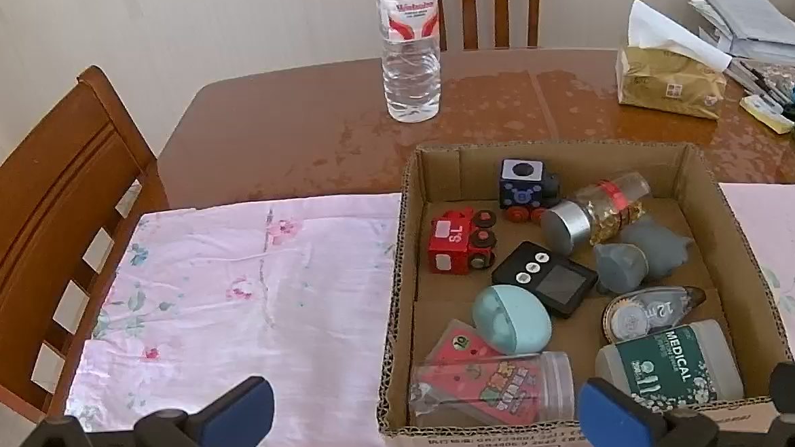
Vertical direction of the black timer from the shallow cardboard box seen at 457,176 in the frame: down
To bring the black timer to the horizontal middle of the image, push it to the left.
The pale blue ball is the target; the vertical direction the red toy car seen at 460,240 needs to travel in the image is down.
